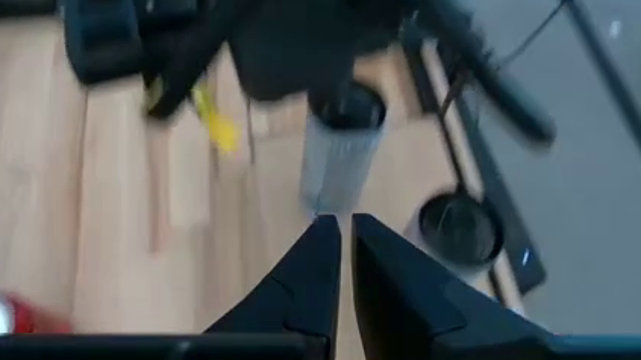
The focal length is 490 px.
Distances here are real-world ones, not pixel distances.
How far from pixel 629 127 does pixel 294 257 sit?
6.056 ft

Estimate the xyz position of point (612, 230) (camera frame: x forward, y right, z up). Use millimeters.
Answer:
(1456, 839, -144)

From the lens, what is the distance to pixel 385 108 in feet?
1.17

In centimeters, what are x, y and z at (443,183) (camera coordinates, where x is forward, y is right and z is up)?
(49.9, 12.2, -0.3)

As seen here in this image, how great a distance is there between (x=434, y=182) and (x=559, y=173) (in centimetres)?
119.3

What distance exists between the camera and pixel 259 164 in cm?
49.4

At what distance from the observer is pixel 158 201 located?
1.694 feet

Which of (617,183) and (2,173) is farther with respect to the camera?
(617,183)

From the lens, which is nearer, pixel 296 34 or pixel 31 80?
pixel 296 34

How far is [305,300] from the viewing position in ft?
0.22

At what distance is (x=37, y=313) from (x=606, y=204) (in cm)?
153.9

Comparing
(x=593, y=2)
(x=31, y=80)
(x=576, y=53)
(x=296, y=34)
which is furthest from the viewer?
(x=593, y=2)

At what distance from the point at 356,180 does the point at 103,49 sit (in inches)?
9.65

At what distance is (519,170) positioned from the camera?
151.6 cm

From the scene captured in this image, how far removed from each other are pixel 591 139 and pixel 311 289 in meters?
1.75

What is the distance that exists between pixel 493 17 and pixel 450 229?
1716mm

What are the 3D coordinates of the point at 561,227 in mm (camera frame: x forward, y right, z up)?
(1446, 688, -135)

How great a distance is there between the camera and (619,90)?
1688mm

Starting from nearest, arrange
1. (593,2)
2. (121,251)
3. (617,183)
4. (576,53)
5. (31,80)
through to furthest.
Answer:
(121,251) → (31,80) → (617,183) → (576,53) → (593,2)

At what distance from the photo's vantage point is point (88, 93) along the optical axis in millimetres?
566

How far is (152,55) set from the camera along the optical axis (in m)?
0.23

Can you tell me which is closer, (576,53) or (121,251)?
(121,251)

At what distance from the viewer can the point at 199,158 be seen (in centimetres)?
54.1
